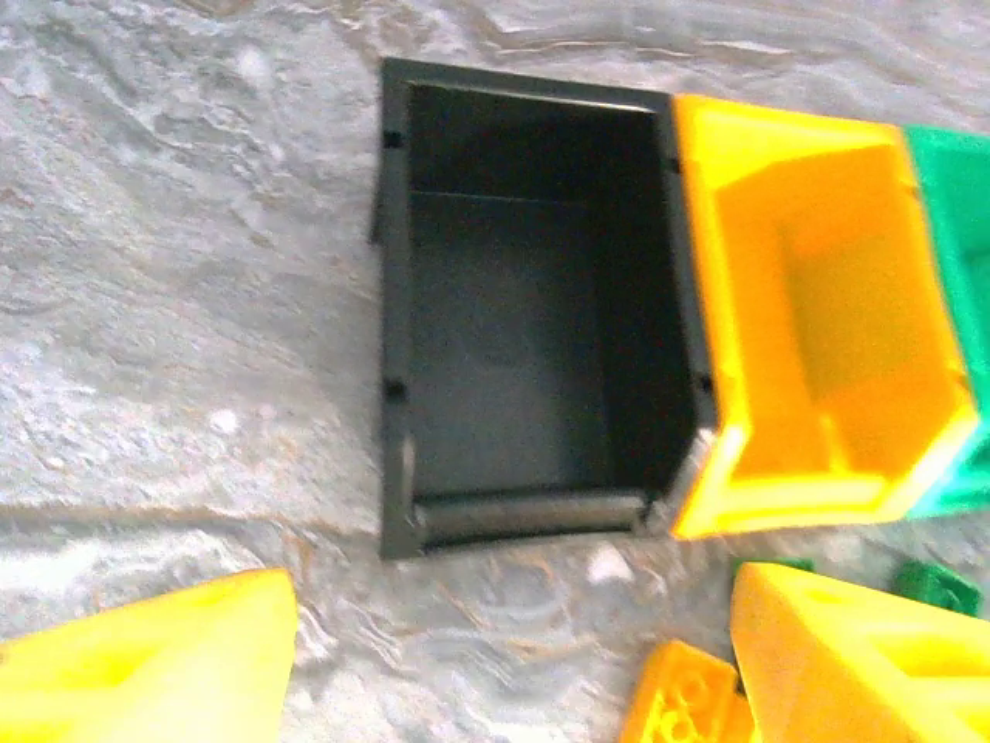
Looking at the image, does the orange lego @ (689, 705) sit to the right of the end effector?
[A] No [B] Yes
[B]
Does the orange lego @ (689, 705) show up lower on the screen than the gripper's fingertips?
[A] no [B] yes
[B]
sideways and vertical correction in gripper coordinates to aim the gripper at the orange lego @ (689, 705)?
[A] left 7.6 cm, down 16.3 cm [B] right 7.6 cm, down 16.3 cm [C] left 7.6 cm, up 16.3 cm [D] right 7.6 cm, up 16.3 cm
[B]
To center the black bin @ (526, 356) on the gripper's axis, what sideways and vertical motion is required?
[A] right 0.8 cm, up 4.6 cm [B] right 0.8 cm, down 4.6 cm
[B]
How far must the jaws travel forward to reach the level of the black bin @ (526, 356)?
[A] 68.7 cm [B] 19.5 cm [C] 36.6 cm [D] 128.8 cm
[B]
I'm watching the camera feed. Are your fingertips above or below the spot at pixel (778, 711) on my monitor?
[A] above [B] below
[A]
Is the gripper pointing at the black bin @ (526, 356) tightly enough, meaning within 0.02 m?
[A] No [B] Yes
[A]
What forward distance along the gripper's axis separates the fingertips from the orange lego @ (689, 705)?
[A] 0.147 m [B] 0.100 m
[B]
